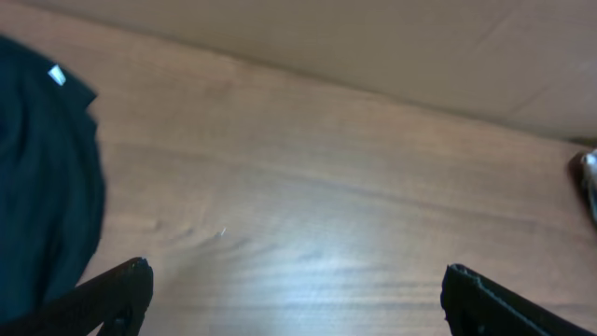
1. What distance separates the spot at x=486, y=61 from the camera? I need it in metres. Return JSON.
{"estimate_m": 0.380}
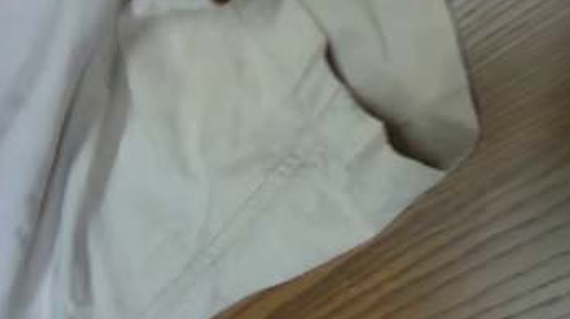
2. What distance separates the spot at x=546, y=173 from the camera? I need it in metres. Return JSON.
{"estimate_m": 0.211}
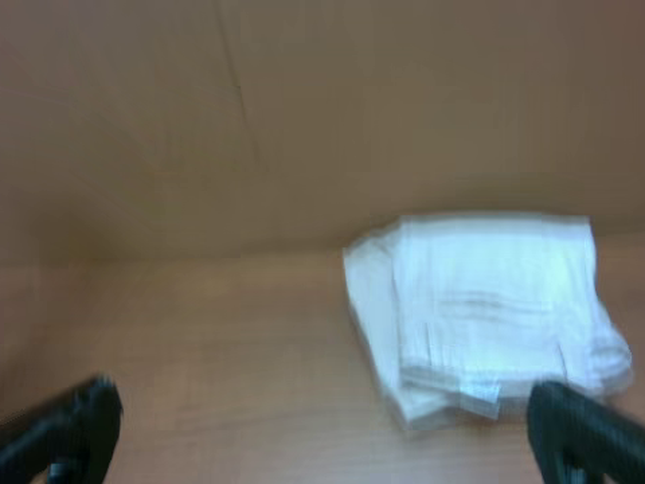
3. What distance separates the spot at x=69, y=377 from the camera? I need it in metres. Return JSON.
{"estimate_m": 0.607}
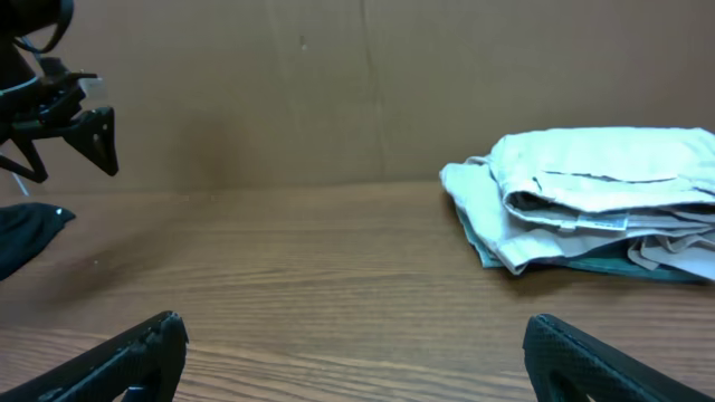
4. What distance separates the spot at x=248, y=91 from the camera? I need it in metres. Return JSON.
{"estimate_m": 0.614}
